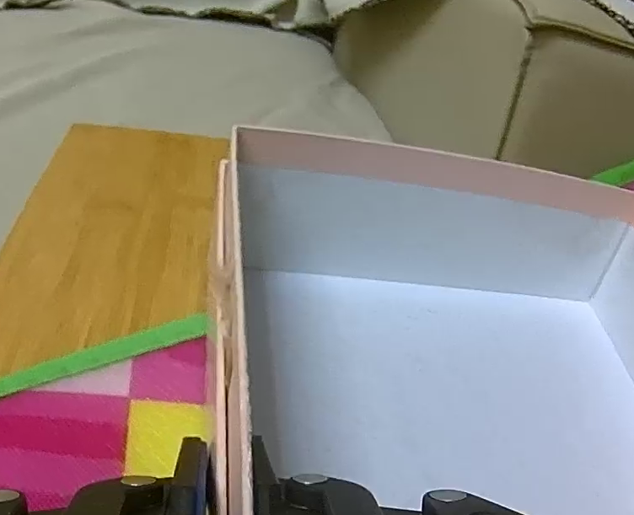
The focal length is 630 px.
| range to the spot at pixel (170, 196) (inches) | 12.9 |
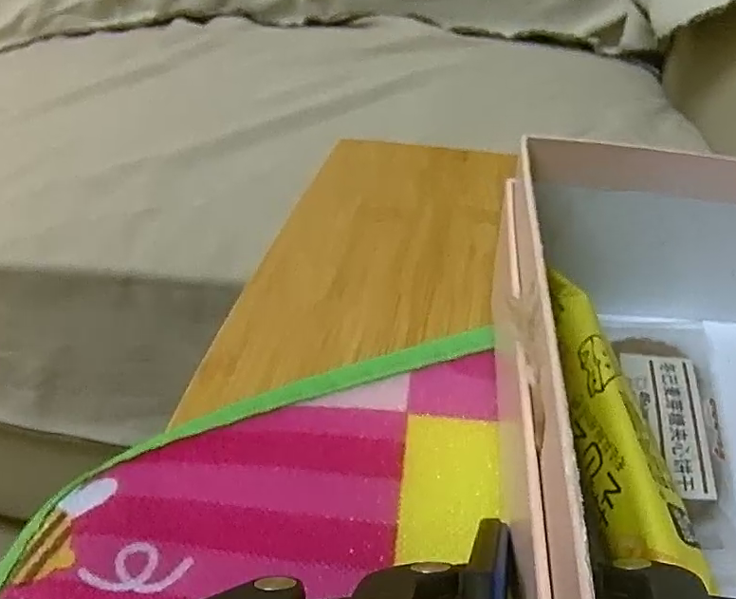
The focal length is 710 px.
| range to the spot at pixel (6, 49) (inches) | 39.1 |
